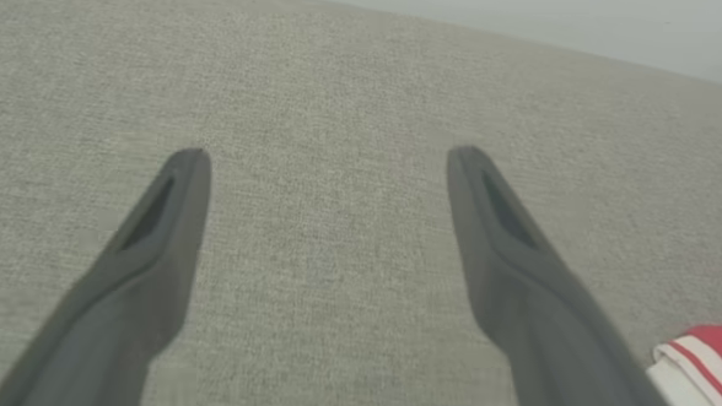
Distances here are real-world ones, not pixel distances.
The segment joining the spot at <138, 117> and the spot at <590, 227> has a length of 21 cm.
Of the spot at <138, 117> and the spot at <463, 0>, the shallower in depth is the spot at <138, 117>.
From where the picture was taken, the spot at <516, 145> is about 31 cm away.
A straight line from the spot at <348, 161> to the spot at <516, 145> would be 9 cm long.
